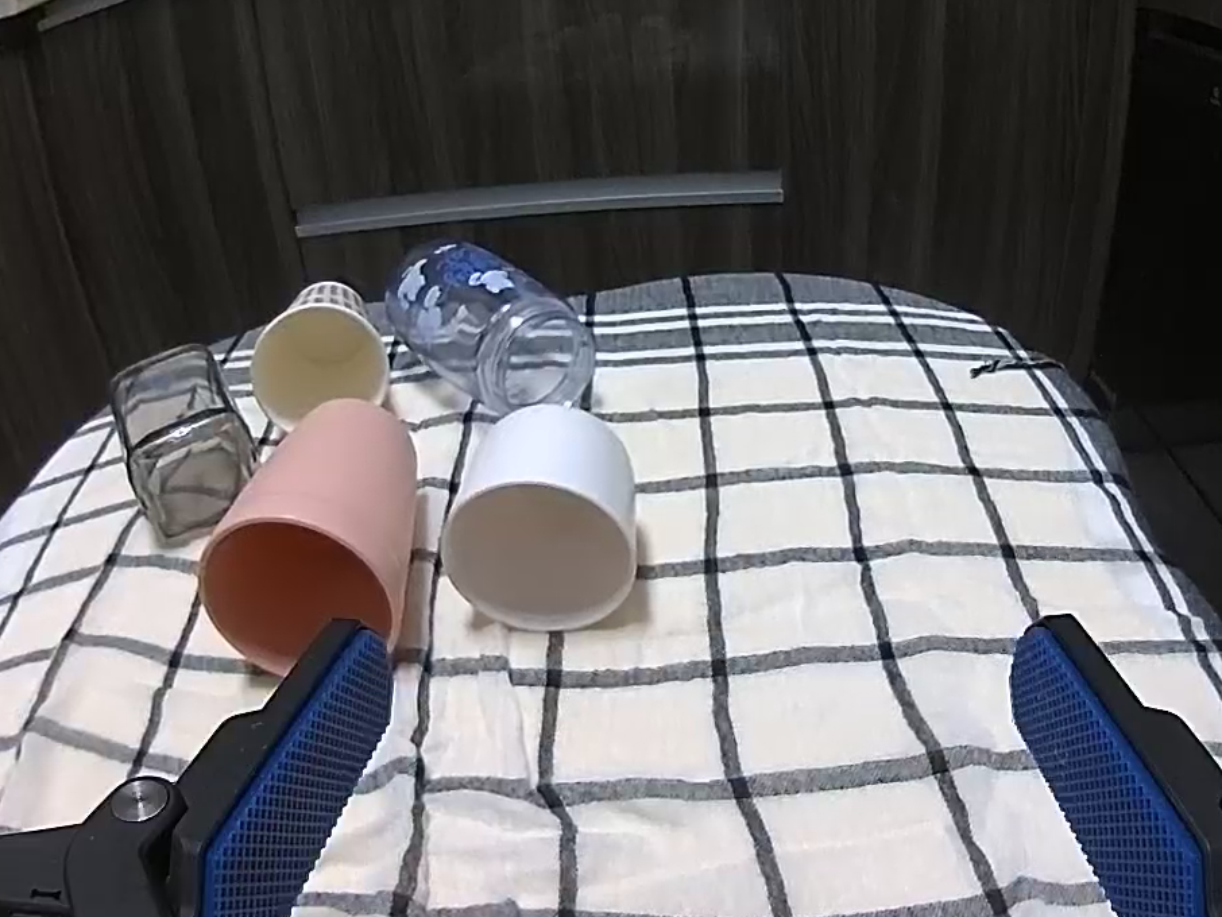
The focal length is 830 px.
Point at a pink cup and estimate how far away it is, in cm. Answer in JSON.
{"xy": [309, 568], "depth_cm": 27.9}
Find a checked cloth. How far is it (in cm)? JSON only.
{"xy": [714, 904], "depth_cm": 19.7}
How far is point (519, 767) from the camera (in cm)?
23.9
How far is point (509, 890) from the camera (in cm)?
20.0
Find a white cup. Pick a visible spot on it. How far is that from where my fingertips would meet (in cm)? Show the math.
Where the fingertips would meet: at (706, 626), depth ≈ 12.9 cm
White cup: at (541, 526), depth ≈ 26.8 cm
Forward = object depth − fingertip depth = 26.8 − 12.9 = 13.9 cm
Right of the fingertips ≈ -5.3 cm
Down from the fingertips ≈ 0.6 cm
Distance = √(forward² + right² + down²) = √(13.9² + (-5.3)² + 0.6²) = 14.9 cm
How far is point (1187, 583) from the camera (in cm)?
28.8
